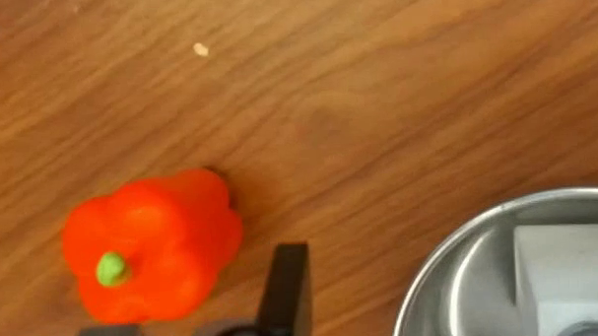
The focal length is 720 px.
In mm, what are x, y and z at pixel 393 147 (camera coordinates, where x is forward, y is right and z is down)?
(256, 34, -7)

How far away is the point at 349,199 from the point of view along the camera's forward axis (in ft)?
0.87

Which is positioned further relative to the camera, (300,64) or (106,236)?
(300,64)

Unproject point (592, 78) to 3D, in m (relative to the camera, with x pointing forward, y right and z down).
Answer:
(0.232, 0.098, -0.030)

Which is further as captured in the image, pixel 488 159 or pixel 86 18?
pixel 86 18

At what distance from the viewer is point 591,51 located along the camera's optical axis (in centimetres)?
23.1

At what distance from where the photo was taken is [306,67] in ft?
0.84

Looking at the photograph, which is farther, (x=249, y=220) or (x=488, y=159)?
(x=249, y=220)

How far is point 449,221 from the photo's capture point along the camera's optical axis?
10.14 inches

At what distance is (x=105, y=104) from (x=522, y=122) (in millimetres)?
152

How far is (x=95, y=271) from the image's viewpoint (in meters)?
0.23

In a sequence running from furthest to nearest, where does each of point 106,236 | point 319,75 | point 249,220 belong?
point 249,220, point 319,75, point 106,236

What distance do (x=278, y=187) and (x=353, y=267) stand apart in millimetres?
41

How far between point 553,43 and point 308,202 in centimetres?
10.3

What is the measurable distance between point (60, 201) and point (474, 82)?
16.6 centimetres

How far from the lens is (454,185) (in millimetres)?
254

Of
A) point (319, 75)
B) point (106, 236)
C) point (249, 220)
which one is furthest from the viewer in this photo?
point (249, 220)

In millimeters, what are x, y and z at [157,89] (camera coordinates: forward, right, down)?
(272, -51, -29)

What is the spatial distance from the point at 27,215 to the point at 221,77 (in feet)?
0.33

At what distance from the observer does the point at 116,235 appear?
0.747 ft

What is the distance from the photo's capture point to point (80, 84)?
28.0 centimetres

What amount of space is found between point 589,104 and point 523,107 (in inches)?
0.86

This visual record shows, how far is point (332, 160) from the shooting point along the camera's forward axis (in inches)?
10.34
